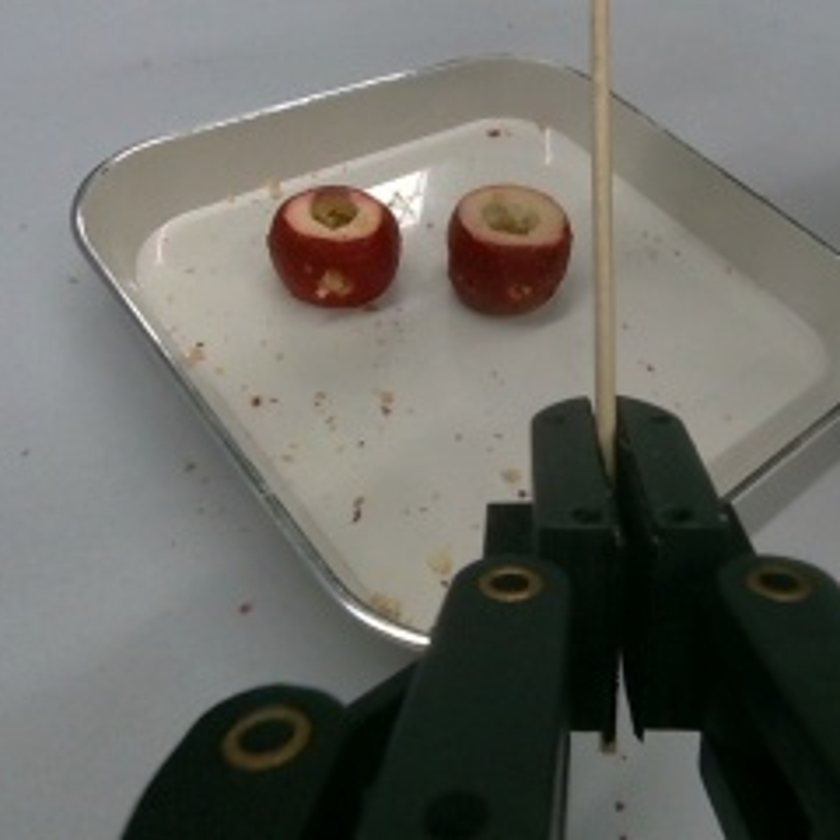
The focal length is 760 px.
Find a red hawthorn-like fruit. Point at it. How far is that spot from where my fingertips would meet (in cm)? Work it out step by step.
Where the fingertips would meet: pixel (587, 470), depth: about 11.4 cm
Red hawthorn-like fruit: pixel (334, 239), depth: about 16.4 cm
Forward = object depth - fingertip depth = 16.4 - 11.4 = 5.0 cm
Right of the fingertips: about -5.0 cm
Down from the fingertips: about -4.6 cm
Distance = sqrt(forward^2 + right^2 + down^2) = sqrt(5.0^2 + (-5.0)^2 + (-4.6)^2) = 8.4 cm
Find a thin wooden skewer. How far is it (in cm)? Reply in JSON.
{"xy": [607, 421], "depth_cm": 9.3}
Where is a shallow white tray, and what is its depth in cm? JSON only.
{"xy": [369, 407], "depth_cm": 16.0}
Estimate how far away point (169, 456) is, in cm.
14.9
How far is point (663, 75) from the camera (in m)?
0.280
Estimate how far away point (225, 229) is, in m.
0.188
